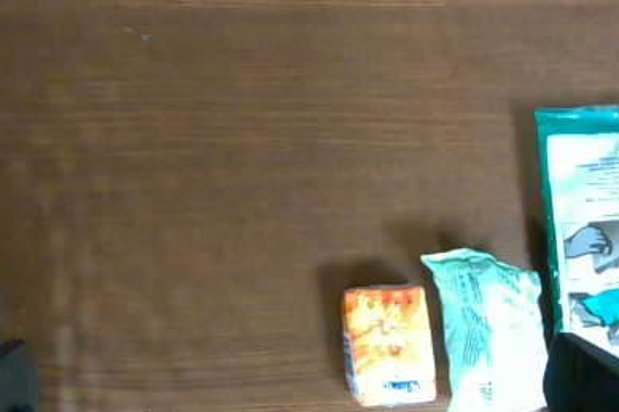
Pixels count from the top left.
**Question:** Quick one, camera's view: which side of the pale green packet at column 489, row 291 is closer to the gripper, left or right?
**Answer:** left

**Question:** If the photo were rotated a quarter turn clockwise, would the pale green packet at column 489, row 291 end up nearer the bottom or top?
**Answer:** bottom

